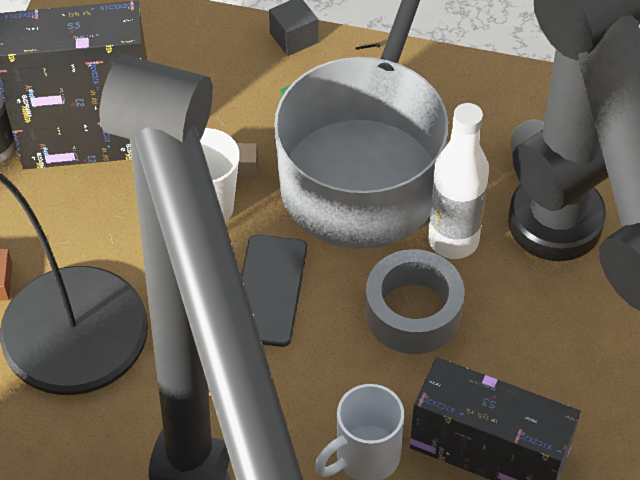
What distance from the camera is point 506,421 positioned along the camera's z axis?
1572 mm

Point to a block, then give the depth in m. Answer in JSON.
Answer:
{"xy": [293, 26], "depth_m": 1.951}

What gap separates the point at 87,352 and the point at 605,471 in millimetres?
581

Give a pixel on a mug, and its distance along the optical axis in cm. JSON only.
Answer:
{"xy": [370, 423], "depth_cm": 167.3}

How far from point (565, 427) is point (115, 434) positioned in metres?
0.48

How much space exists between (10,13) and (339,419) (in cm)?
59.8

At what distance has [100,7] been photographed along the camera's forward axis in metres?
1.75

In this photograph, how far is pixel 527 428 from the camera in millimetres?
1568

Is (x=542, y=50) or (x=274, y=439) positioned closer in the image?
(x=274, y=439)

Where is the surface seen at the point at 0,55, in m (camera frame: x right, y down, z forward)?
(-0.355, -0.205, 1.711)

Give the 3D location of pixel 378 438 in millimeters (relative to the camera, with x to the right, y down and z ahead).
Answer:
(63, 215, 1669)

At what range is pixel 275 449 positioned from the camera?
3.586 ft

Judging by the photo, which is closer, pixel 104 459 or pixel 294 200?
pixel 104 459

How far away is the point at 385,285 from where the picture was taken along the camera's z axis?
1753 millimetres

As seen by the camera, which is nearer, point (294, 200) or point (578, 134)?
point (578, 134)

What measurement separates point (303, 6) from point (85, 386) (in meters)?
0.59

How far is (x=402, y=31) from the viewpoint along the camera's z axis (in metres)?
1.84

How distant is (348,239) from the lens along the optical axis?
179.9 centimetres

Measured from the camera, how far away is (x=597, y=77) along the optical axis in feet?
4.90
